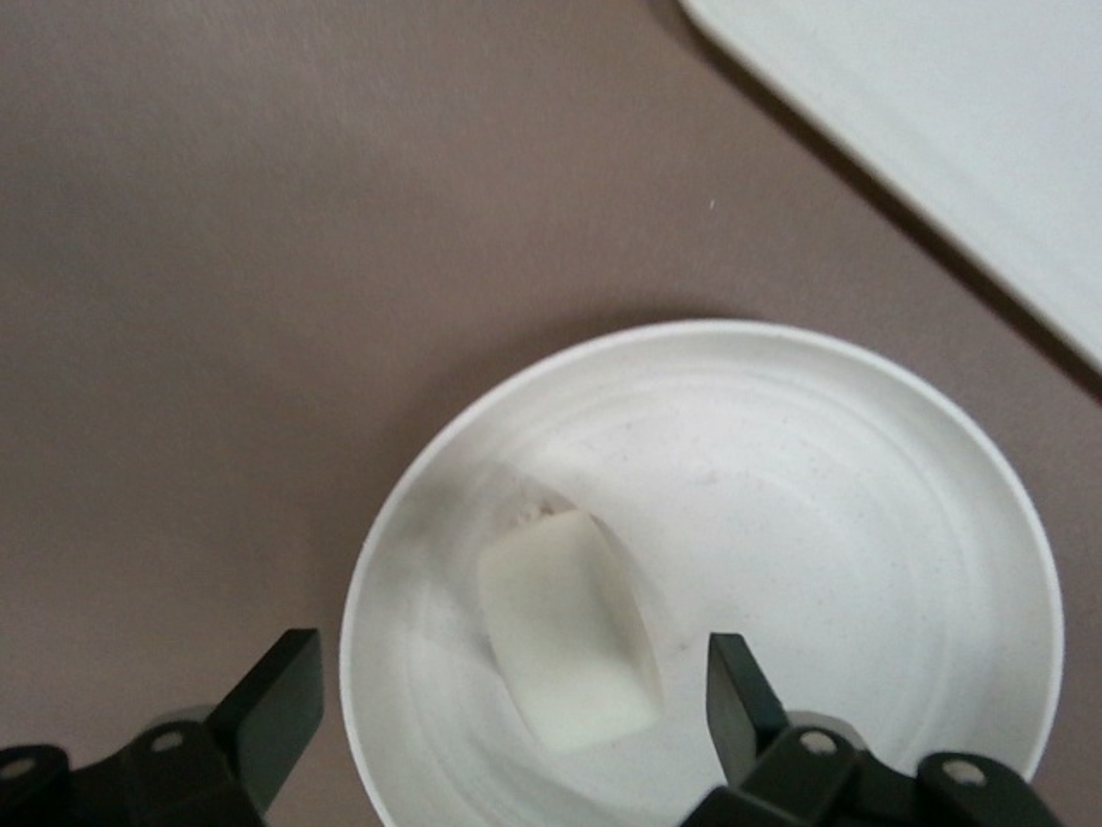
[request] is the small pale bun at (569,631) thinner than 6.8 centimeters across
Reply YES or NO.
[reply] YES
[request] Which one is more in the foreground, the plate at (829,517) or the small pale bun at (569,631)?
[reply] Should be the small pale bun.
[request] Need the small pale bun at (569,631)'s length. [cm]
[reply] Best guess, 5.7 centimeters.
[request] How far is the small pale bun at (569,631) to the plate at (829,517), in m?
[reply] About 0.088 meters apart.
